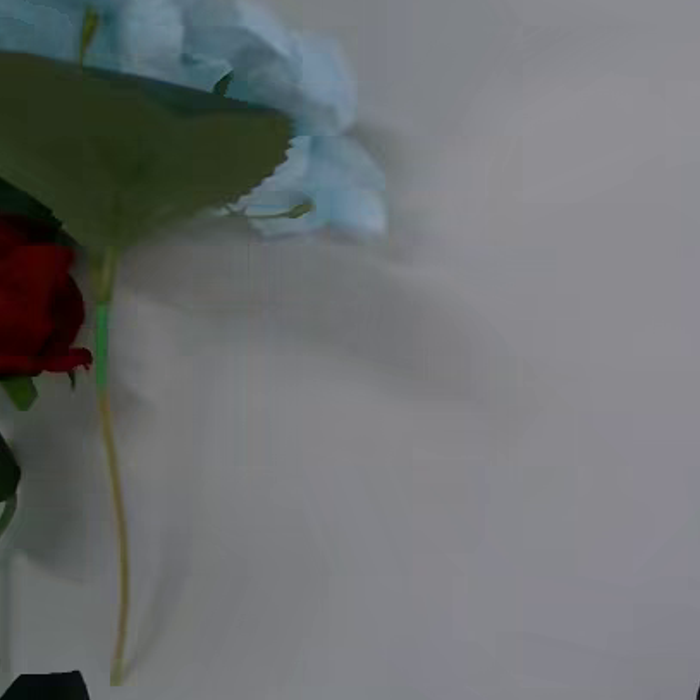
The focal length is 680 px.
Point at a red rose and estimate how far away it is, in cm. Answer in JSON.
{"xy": [24, 300], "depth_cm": 23.9}
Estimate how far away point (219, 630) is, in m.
0.281
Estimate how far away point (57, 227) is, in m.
0.259
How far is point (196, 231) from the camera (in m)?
0.270
